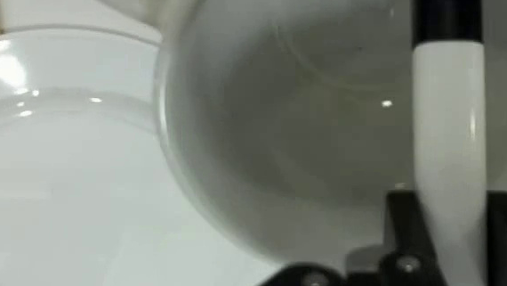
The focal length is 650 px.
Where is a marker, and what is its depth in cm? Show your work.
Position in the image: (448, 109)
Edges: (413, 129), (486, 128)
Size in pixels = √((486 − 413)² + (129 − 128)²) = 73 px
Actual size ≈ 1.7 cm
Distance = focal length × actual size / size in pixels = 650 × 1.7 / 73 = 15.1 cm
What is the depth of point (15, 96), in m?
0.26
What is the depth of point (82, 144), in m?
0.27
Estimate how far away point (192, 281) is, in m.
0.32
